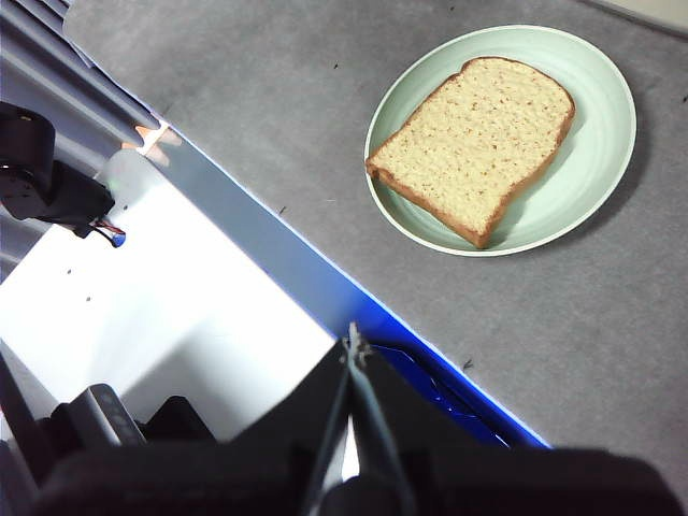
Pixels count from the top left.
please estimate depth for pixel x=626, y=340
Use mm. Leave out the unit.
314

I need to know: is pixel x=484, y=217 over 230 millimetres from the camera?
Yes

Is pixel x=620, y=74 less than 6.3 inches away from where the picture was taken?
No

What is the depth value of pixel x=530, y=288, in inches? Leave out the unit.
13.6

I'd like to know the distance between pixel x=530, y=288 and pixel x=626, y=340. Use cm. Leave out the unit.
6.7

